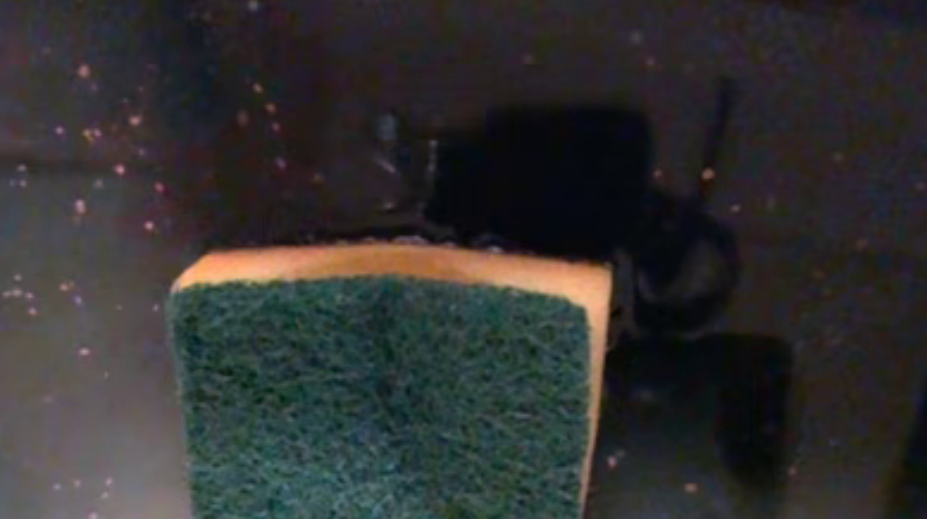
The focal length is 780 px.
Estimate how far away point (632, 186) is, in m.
0.107
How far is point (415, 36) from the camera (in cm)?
10.7
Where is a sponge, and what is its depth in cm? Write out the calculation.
Position in the image: (392, 363)
Opposite edges: (193, 507), (579, 505)
Span in pixels = sqrt((579 - 193)^2 + (507 - 505)^2) = 386 px
Real span: about 4.9 cm
Depth = focal length * real span / span in pixels = 780 * 4.9 / 386 = 9.9 cm
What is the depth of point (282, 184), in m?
0.114
